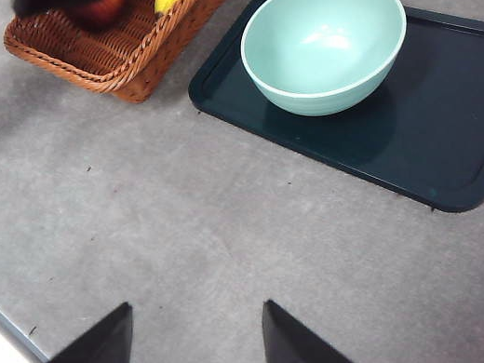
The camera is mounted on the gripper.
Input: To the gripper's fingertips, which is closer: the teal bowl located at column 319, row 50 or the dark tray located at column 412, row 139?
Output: dark tray
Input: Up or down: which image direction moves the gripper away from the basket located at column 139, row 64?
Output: down
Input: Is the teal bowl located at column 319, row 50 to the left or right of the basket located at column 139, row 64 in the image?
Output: right
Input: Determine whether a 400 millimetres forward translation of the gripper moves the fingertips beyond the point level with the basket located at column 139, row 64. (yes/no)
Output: yes
